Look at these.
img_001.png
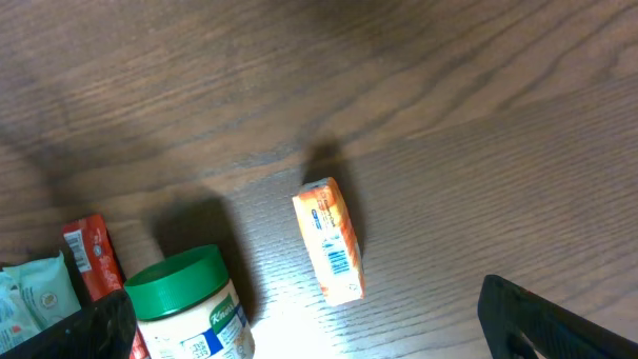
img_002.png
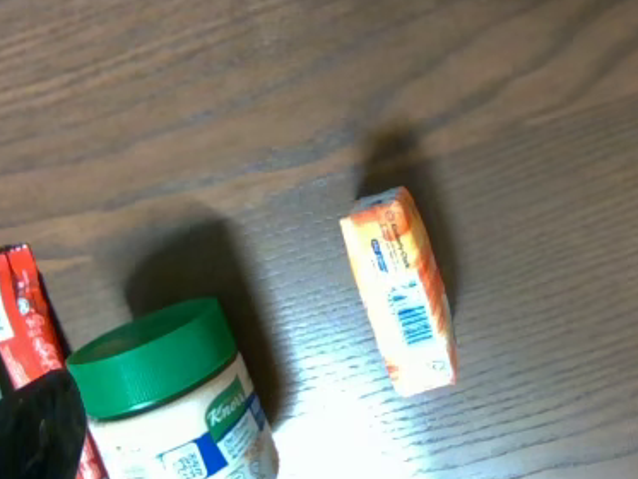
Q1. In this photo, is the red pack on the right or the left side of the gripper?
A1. Left

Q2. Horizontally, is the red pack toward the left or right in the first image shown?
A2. Left

